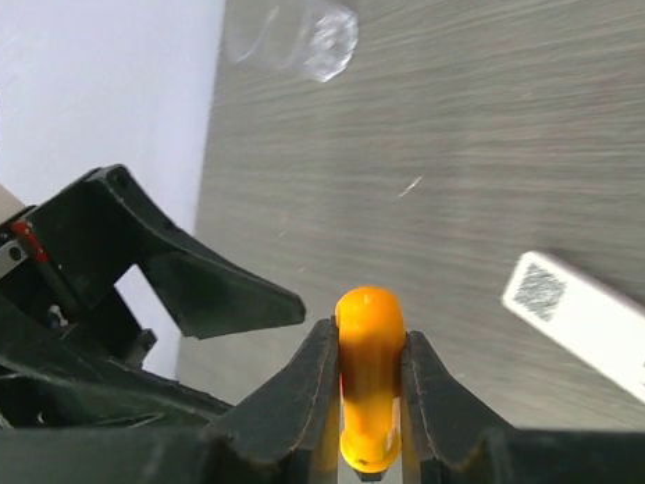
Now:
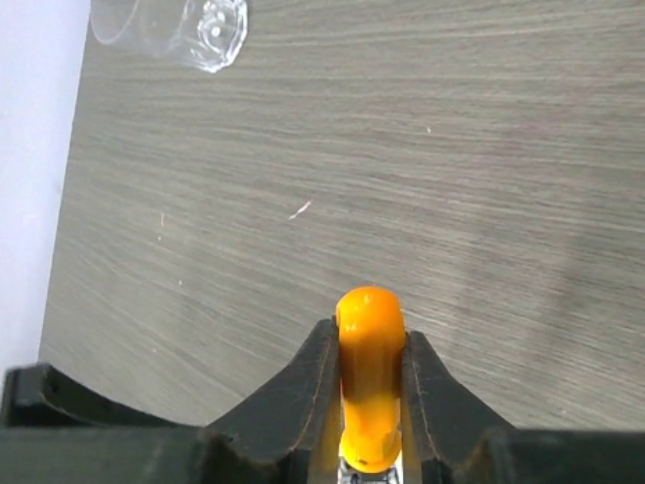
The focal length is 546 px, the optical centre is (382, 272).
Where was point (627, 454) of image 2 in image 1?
on the gripper
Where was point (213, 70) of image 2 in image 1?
[326, 79]
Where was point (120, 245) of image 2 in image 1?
[247, 246]
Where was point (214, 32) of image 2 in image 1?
[328, 45]
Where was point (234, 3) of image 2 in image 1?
[344, 18]
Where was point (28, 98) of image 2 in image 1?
[168, 131]
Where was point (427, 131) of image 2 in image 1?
[525, 96]
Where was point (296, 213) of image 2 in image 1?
[406, 190]
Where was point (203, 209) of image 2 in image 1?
[321, 202]
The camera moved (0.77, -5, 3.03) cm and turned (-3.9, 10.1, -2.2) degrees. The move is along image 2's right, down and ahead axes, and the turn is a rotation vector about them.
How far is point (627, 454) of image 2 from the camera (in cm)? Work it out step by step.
Match in image 1: it moves with the camera, so can't triangulate
Estimated depth ~ 3.2 cm
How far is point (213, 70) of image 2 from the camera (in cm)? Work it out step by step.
Match in image 1: (326, 79)
Lens distortion: small
Without the rotation = (326, 79) rotated by (3.9, -10.1, 2.2) degrees = (232, 25)
Shift in y = 25 - 70 = -45 px
Pixels from centre = 25 - 272 = -247 px
Depth = (focal length * move down - pixels from centre * move ahead) / shift = (546 * (-5) - (-247) * 3.03) / (-45) = (-2730 - (-748.41)) / (-45) = -1981.59 / (-45) = 44.0 cm
